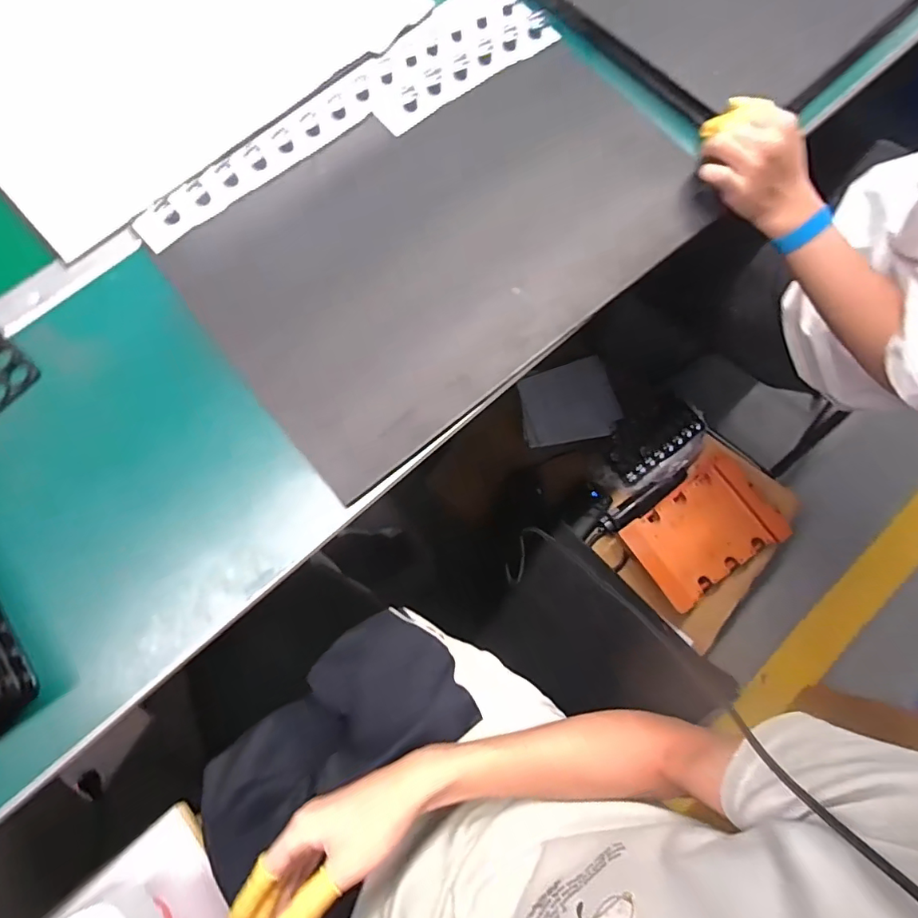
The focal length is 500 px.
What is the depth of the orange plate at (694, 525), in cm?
91.5
